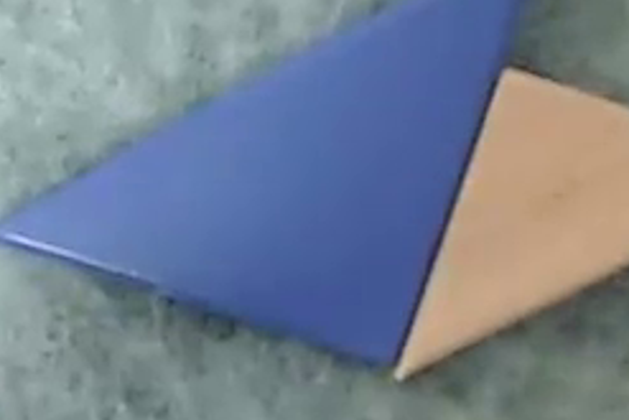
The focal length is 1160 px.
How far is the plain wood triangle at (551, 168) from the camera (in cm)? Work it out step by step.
Actual size ≈ 2.2 cm
Opposite edges: (504, 72), (605, 275)
Apparent size = √((605 - 504)² + (275 - 72)²) = 227 px
Depth = focal length · actual size / apparent size = 1160 · 2.2 / 227 = 11.2 cm
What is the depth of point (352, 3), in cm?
11.5
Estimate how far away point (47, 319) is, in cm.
12.2
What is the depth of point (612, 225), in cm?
11.1
